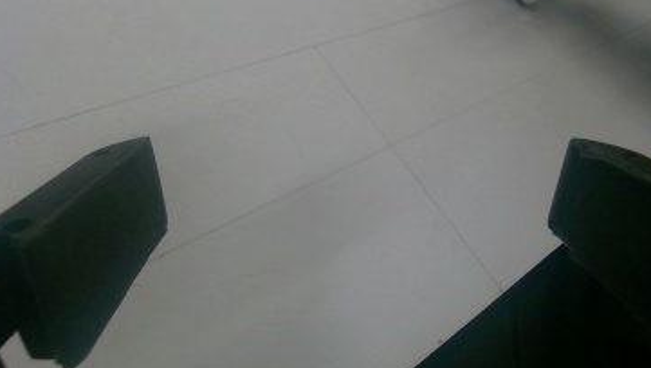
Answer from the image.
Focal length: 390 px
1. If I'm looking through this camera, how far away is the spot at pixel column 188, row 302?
Roughly 0.178 metres from the viewpoint.
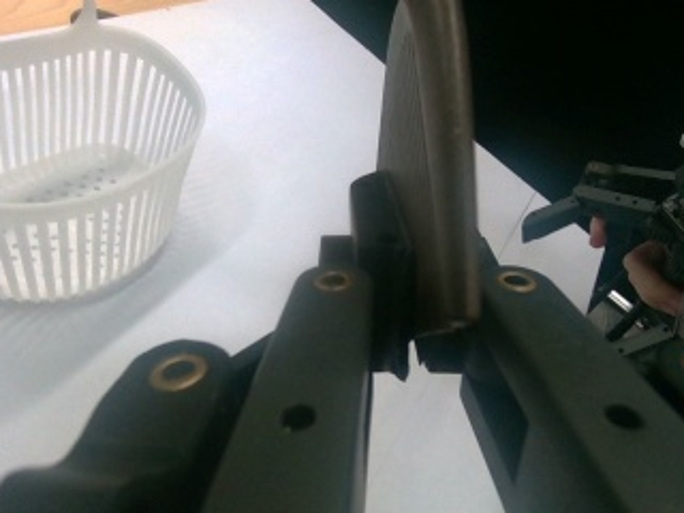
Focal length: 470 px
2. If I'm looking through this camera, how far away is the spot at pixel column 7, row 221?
Roughly 0.185 metres from the viewpoint.
